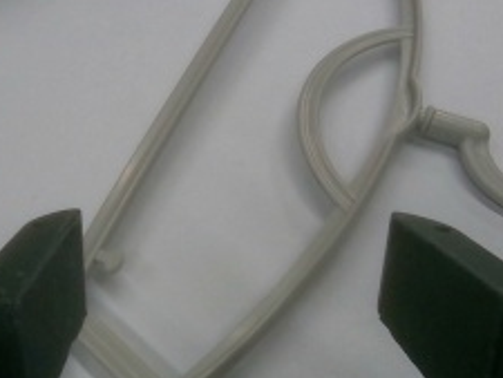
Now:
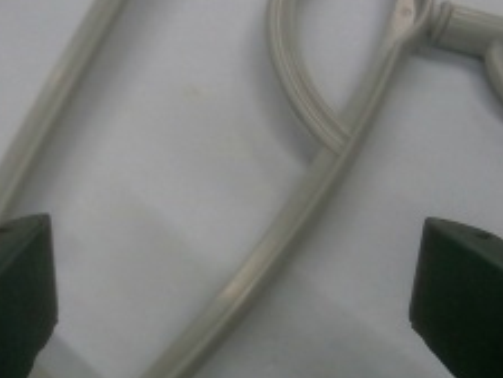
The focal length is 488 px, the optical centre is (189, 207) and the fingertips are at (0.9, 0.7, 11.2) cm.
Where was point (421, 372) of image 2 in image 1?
out of view
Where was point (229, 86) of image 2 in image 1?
[267, 161]
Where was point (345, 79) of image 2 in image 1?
[354, 158]
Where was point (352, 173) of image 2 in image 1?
[358, 226]
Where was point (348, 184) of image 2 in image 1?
[354, 235]
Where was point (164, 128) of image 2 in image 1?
[218, 189]
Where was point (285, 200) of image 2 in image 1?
[307, 244]
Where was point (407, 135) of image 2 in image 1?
[400, 202]
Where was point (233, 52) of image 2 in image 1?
[271, 135]
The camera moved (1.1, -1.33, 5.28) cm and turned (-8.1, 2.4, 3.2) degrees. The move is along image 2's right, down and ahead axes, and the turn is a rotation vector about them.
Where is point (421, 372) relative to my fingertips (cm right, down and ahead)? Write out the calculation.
Same point in image 1: out of view, so can't triangulate
Depth ≈ 12.2 cm
Right of the camera = (x - centre x) * depth / focal length = (421 - 189) * 12.2 / 488 = 5.8 cm
Down from the camera = (y - centre y) * depth / focal length = (372 - 207) * 12.2 / 488 = 4.1 cm
From the fingertips = (right, down, depth) - fingertips = (5.8, 4.1, 12.2) - (0.9, 0.7, 11.2) = (4.9, 3.4, 1.0) cm
Between the fingers? no
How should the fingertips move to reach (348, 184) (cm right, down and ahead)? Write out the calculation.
Same point in image 1: (354, 235)
Lens distortion: small
With the camera's turn undone = (354, 235) rotated by (8.1, -2.4, -3.2) degrees = (331, 157)
Parallax in y = 157 - 184 = -27 px
Pixels from centre = 157 - 207 = -50 px
Depth = (focal length * move down - pixels from centre * move ahead) / parallax = (488 * (-1.33) - (-50) * 5.28) / (-27) = (-649.04 - (-264)) / (-27) = -385.04 / (-27) = 14.3 cm
Right of the camera = (x - centre x) * depth / focal length = (348 - 189) * 14.3 / 488 = 4.7 cm
Down from the camera = (y - centre y) * depth / focal length = (184 - 207) * 14.3 / 488 = -0.7 cm
From the fingertips = (right, down, depth) - fingertips = (4.7, -0.7, 14.3) - (0.9, 0.7, 11.2) = (3.8, -1.4, 3.1) cm
Between the fingers? no
